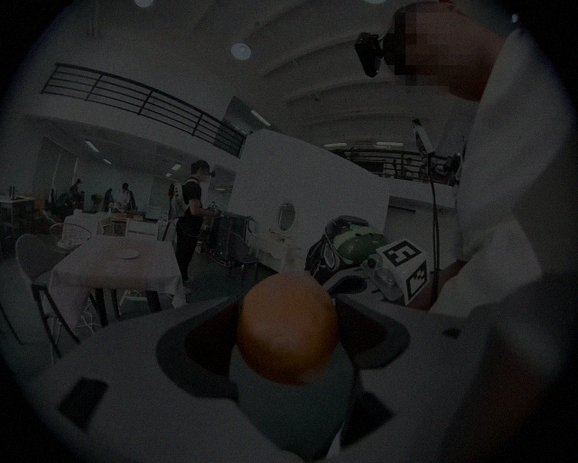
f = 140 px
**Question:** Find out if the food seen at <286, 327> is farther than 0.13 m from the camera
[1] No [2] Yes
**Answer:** [1]

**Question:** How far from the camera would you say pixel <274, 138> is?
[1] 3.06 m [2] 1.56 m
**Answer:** [1]

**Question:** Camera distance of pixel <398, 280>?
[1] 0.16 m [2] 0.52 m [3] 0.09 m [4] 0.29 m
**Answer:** [1]

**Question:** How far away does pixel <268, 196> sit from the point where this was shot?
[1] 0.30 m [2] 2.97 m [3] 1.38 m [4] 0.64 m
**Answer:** [2]

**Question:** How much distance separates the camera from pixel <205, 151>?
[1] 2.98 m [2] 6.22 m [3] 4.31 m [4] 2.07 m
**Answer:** [1]

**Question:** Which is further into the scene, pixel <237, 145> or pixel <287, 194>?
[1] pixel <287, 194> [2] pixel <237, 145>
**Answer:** [2]

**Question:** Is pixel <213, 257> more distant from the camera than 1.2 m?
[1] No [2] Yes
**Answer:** [2]

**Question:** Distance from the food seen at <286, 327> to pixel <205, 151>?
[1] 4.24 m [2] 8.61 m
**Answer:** [1]

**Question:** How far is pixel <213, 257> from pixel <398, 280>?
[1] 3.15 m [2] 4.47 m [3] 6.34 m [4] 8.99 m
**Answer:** [1]

